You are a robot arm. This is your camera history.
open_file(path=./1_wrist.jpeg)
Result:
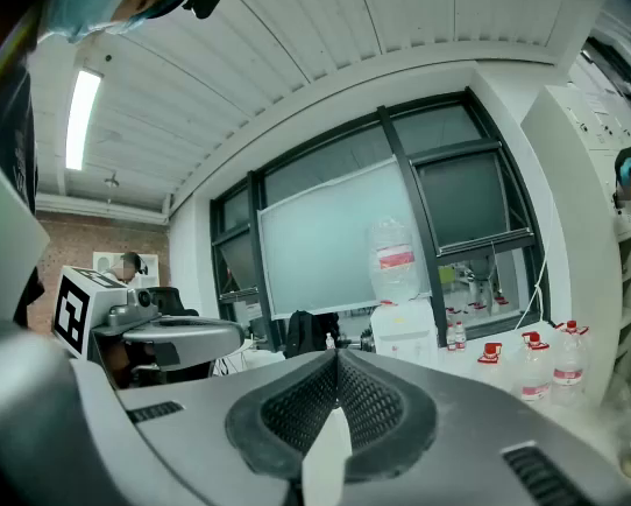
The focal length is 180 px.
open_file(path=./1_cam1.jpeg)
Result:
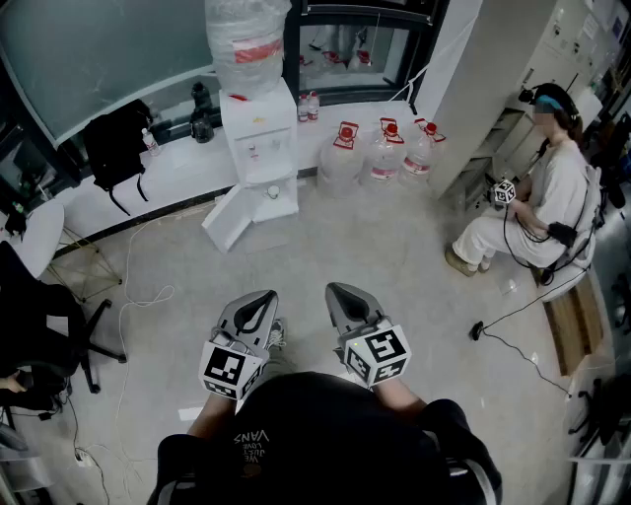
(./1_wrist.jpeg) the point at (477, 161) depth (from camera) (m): 1.12
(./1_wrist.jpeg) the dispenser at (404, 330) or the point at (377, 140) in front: dispenser at (404, 330)
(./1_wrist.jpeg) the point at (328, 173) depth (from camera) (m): 1.90
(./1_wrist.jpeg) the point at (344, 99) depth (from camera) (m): 1.44
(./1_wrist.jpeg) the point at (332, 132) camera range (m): 1.81
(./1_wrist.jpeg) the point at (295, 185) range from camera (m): 2.11
